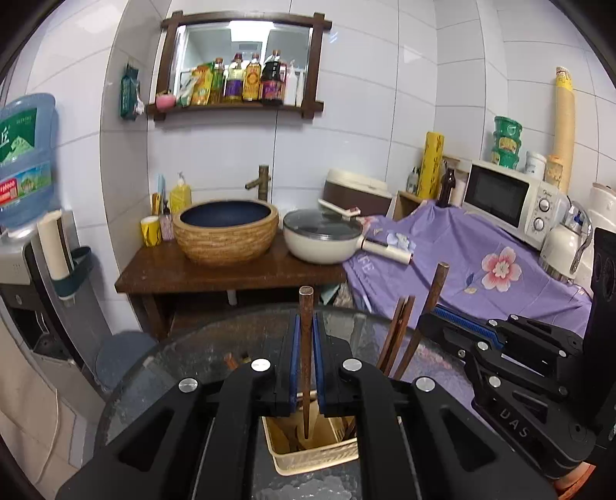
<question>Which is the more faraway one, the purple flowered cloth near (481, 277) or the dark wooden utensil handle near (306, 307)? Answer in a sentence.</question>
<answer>Depth comparison of the purple flowered cloth near (481, 277) and the dark wooden utensil handle near (306, 307): the farther is the purple flowered cloth.</answer>
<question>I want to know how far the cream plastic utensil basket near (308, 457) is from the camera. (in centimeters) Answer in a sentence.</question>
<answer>Relative to the camera, the cream plastic utensil basket near (308, 457) sits at a depth of 18.5 cm.</answer>
